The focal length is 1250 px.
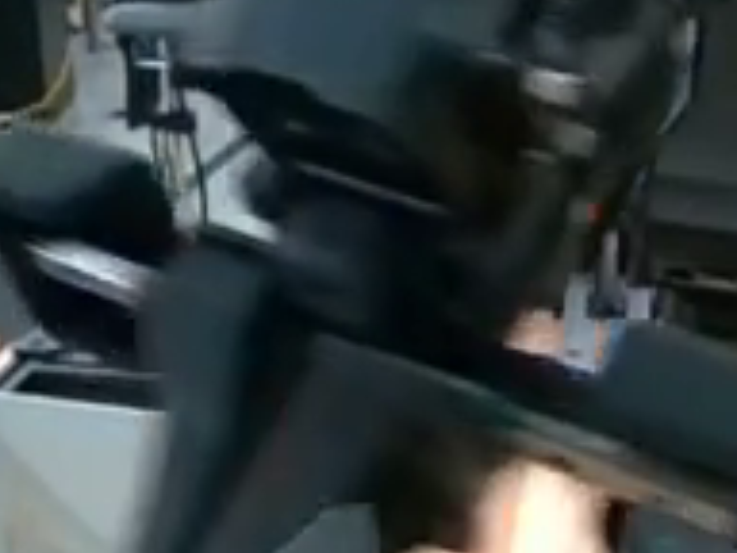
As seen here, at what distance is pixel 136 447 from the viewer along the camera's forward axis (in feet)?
1.641

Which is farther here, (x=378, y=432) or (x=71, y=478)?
(x=71, y=478)

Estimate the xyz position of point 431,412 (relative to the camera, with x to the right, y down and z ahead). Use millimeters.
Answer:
(11, 25, 223)

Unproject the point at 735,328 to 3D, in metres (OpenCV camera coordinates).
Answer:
(0.179, 0.026, 0.604)

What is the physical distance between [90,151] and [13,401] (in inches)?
10.31

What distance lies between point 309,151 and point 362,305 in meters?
0.030

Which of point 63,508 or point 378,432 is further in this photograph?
point 63,508

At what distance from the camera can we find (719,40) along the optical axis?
54.6 centimetres

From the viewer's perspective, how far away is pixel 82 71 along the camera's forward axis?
4575mm

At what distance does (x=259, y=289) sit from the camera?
9.45 inches

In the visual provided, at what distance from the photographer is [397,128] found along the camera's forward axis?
204mm

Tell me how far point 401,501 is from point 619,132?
0.090 metres

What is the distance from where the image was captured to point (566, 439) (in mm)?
224

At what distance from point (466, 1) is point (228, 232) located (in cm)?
7.2

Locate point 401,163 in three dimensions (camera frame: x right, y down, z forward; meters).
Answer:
(0.006, -0.019, 0.215)

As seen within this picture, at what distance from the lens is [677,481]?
0.703 ft

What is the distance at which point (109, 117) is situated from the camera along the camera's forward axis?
13.851ft

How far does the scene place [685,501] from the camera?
0.715ft

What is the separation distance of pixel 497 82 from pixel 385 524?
0.281 ft

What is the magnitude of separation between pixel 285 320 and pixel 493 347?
4.0 cm
